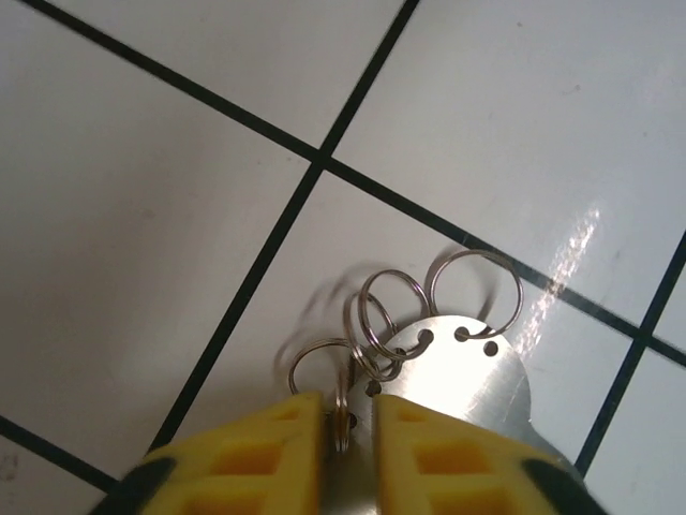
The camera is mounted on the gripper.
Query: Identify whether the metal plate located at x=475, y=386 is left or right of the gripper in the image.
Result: In this image, the metal plate located at x=475, y=386 sits on the gripper's right.
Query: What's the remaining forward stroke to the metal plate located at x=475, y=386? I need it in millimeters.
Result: Along the gripper's pointing direction, the metal plate located at x=475, y=386 lies ahead of the fingertips by 17 millimeters.
